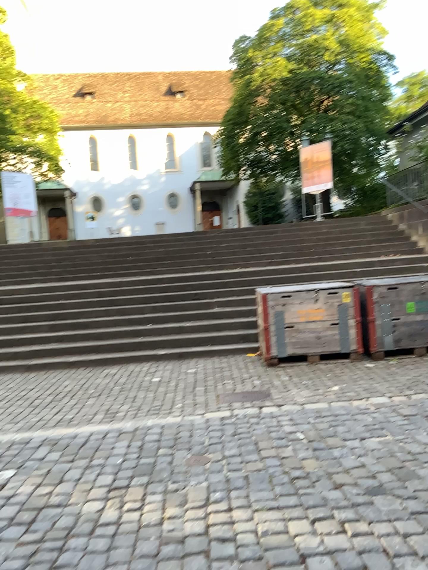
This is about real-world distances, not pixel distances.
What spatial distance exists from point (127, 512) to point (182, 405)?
7.09 feet

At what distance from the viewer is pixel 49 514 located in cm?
280

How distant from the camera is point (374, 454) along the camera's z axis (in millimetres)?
3271

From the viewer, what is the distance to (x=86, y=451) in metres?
3.78

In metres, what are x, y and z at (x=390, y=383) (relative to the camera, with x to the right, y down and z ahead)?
(1.82, 1.07, 4.87)

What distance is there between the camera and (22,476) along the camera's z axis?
133 inches

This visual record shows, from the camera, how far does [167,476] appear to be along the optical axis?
3.21 metres

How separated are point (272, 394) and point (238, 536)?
2672mm

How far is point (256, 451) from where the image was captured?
11.6ft

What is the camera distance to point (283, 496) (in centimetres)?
278

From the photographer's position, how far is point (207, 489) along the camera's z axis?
2957 millimetres

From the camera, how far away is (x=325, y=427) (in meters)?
3.88

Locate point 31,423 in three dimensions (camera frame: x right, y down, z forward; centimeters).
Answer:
(-176, 139, 458)

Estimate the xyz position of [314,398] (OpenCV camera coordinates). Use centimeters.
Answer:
(100, 118, 468)
